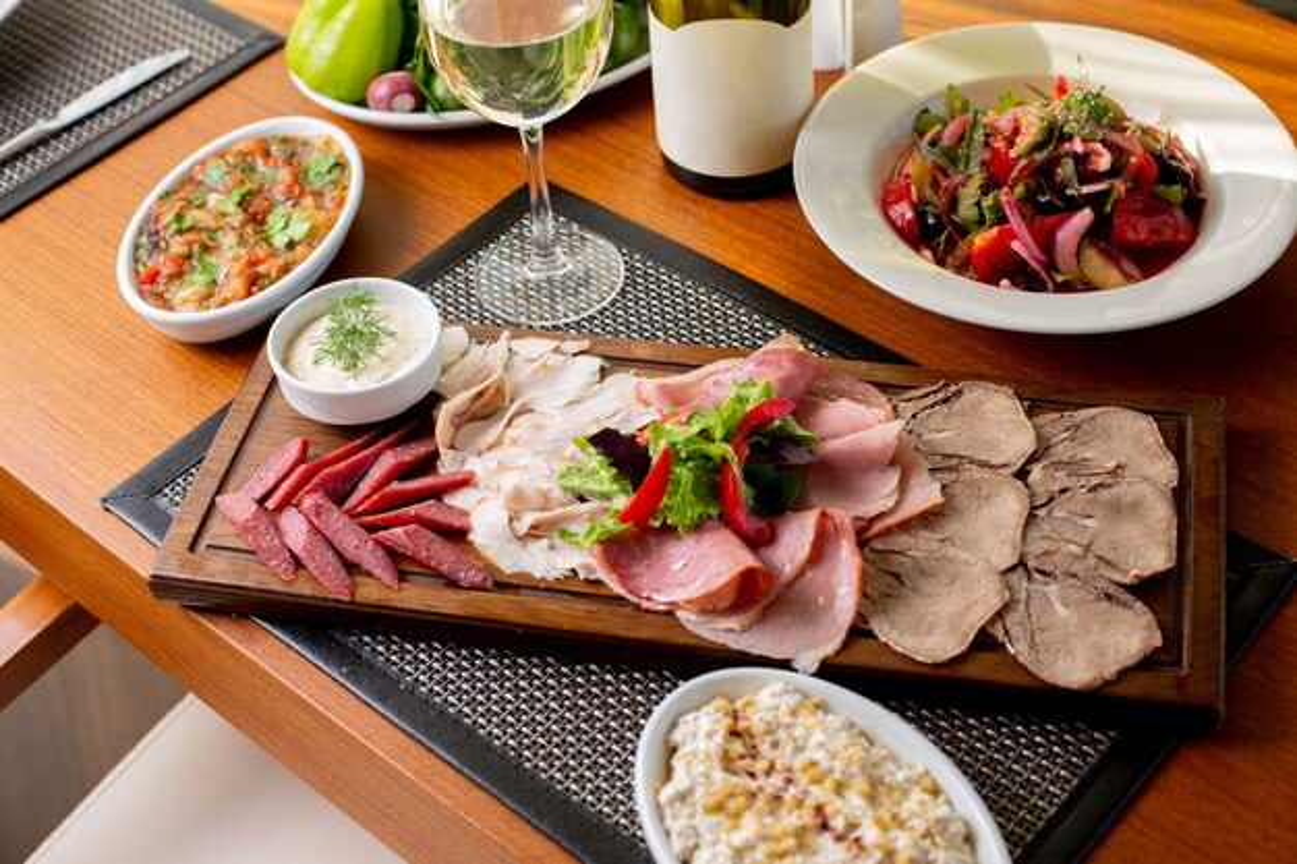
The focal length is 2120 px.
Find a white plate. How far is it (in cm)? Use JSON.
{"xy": [442, 119], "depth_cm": 114.4}
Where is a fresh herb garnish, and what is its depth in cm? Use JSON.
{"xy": [693, 467], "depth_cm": 88.7}
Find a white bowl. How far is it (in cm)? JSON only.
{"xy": [270, 295], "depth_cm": 103.7}
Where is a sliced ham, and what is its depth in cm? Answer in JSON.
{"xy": [806, 603], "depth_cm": 87.2}
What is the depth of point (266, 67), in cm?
123.9
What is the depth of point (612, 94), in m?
1.19
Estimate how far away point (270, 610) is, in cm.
91.5
